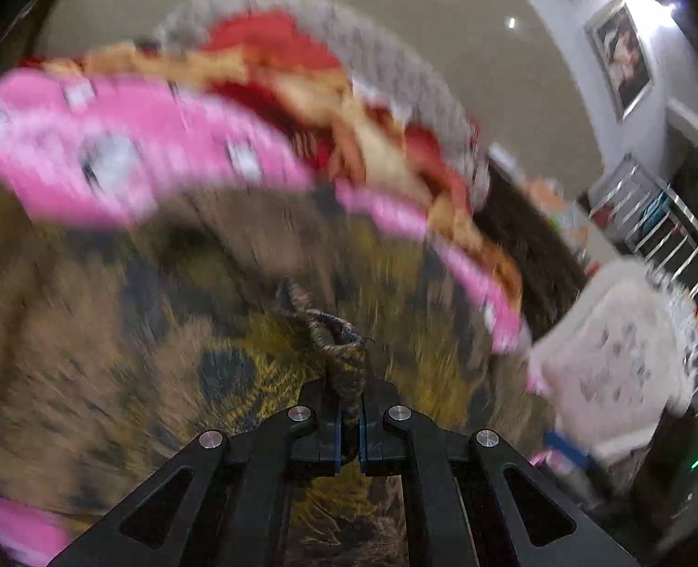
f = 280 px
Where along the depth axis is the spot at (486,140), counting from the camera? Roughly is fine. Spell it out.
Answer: One hundred twenty centimetres
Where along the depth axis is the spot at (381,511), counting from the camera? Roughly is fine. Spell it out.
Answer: Thirteen centimetres
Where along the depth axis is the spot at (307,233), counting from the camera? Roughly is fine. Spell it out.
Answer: Twenty centimetres
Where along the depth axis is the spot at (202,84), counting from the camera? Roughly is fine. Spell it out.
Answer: Twenty centimetres
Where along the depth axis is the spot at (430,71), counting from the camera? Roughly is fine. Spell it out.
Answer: Seventy-three centimetres
